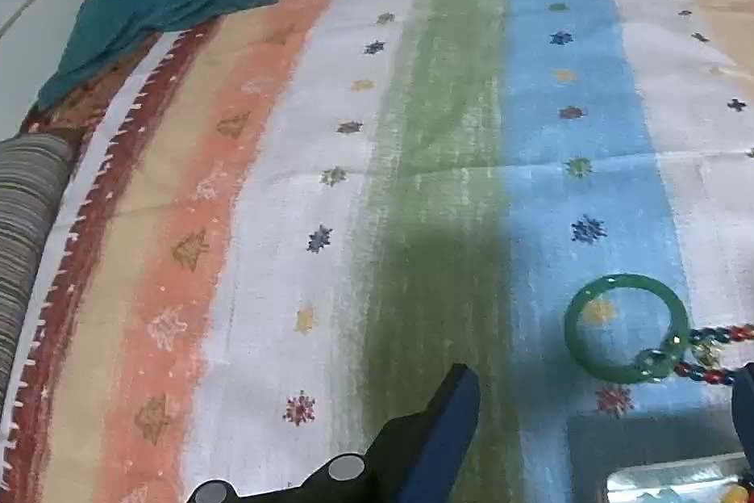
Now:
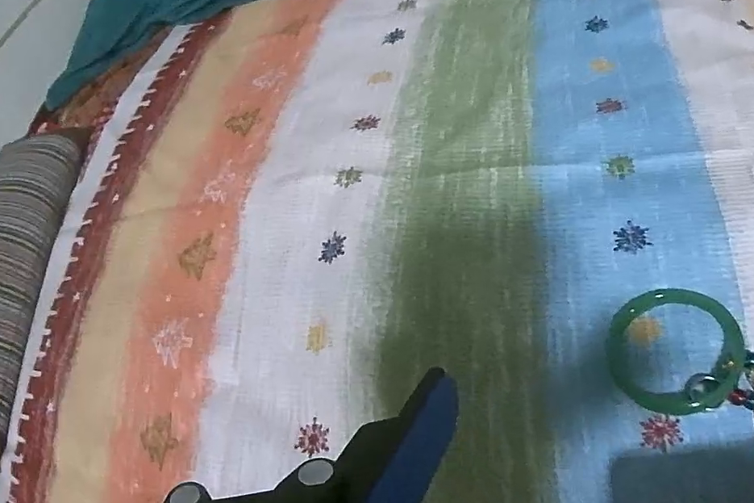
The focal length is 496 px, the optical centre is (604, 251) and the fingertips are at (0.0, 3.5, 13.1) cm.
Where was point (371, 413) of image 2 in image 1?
[354, 386]
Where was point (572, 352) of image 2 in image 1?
[534, 330]
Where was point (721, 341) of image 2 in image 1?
[668, 321]
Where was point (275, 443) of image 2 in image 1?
[265, 417]
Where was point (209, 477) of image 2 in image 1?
[203, 453]
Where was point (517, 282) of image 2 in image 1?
[485, 270]
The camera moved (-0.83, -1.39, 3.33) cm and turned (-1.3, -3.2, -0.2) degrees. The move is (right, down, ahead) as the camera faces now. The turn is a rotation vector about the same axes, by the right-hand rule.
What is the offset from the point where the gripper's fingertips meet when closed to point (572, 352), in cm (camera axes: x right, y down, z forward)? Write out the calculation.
Same point in image 1: (534, 330)
Lens distortion: small
Without the rotation = (534, 330) rotated by (1.3, 3.2, 0.2) degrees = (562, 318)
Shift in y = 318 - 352 = -34 px
Pixels from centre = 318 - 251 = 67 px
Depth = (focal length * move down - pixels from centre * move ahead) / shift = (496 * (-1.39) - 67 * 3.33) / (-34) = (-689.44 - 223.11) / (-34) = -912.55 / (-34) = 26.8 cm
Right of the camera ~ -1.8 cm
Down from the camera ~ 5.6 cm
Offset = (right, down, depth) - fingertips = (-1.8, 5.6, 26.8) - (0.0, 3.5, 13.1) = (-1.8, 2.1, 13.7) cm
If I closed now, would that point be between the fingertips? no
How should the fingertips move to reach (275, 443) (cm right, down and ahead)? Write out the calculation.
Same point in image 1: (265, 417)
Lens distortion: too large to triangulate
Depth by eye ~ 21.2 cm
Right of the camera ~ -18.0 cm
Down from the camera ~ 10.5 cm
Offset = (right, down, depth) - fingertips = (-18.0, 10.5, 21.2) - (0.0, 3.5, 13.1) = (-18.0, 7.0, 8.1) cm
If I closed now, would that point be between the fingertips? no
